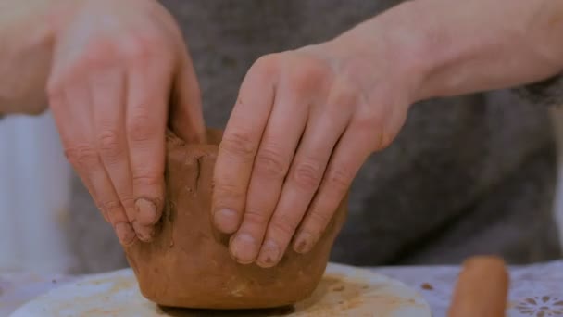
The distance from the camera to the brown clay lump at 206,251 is 69.4 centimetres.
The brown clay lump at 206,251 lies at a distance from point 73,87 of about 13.9 centimetres.
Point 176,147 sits 70.7 centimetres from the camera.
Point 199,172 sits 69.1 centimetres from the camera.
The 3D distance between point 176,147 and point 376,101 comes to 13.1 centimetres.
